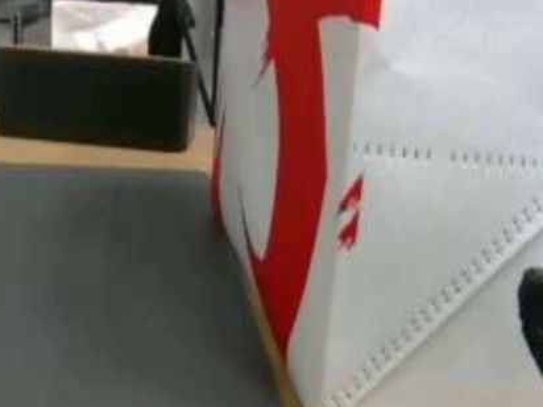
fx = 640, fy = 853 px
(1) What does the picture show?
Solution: A close-up of a white package with bold red markings and perforated seams, beside a dark grey flat surface, with a black box behind.
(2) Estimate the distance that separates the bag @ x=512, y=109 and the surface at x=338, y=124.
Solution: 5.9 cm
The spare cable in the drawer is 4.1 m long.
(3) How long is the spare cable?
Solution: 4.1 m
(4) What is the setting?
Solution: A light wood-coloured surface with a dark grey flat area.
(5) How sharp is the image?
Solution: Somewhat blurry and low resolution.
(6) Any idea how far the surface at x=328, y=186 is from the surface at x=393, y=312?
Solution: 4.2 cm
